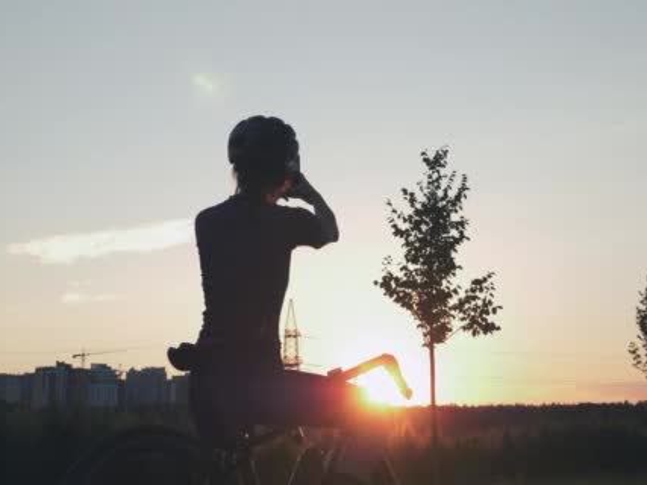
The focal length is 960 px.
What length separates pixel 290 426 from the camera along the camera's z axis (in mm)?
3403

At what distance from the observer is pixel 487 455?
135 feet

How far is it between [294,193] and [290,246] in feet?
0.93

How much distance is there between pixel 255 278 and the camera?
3.63 metres

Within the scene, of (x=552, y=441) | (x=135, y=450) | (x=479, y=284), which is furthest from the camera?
(x=552, y=441)

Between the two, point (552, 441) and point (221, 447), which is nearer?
point (221, 447)

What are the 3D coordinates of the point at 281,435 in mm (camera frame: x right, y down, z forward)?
(-155, 705, 3502)

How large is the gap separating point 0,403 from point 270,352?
19.3 meters

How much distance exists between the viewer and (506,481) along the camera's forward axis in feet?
123

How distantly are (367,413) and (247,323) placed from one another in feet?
1.80

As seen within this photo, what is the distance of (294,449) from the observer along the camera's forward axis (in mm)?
22492

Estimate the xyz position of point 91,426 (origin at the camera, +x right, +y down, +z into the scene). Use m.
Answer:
(-5.13, 4.07, 21.16)

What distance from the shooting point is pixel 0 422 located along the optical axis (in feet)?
65.9

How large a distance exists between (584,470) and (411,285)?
14.3m

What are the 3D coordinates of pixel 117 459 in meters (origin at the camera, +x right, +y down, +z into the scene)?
(-0.70, 0.74, 3.26)

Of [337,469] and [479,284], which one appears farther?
[479,284]

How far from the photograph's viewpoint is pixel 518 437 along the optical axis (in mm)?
45018

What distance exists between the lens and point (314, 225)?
381 cm

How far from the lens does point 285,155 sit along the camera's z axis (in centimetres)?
377

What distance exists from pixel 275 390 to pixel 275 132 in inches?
39.9

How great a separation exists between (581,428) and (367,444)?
47.3 meters

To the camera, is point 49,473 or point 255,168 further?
point 49,473

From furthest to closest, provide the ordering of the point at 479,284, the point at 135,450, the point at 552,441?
the point at 552,441 > the point at 479,284 > the point at 135,450
